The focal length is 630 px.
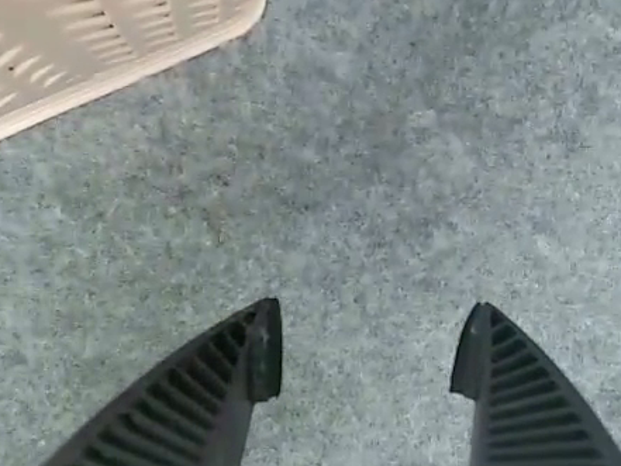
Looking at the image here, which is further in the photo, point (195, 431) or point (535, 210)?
point (535, 210)

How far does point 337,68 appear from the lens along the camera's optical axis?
0.262 meters

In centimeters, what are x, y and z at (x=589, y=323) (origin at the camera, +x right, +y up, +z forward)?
(12.7, -4.1, 28.6)

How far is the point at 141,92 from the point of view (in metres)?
0.252

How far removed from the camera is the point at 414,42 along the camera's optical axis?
266 millimetres

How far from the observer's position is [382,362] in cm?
27.4

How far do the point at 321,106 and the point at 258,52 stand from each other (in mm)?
33

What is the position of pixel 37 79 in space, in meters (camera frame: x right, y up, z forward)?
(-0.084, 0.047, 0.199)

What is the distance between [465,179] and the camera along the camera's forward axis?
0.274 m

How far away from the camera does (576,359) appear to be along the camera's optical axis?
0.287 metres

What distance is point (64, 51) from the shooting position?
0.186 meters

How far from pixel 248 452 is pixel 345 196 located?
0.115 meters

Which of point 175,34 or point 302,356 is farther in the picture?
point 302,356

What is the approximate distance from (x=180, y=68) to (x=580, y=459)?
0.211 metres

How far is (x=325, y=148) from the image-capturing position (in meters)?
0.264

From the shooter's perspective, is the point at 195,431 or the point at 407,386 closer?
the point at 195,431

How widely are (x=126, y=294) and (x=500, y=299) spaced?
16.0 cm
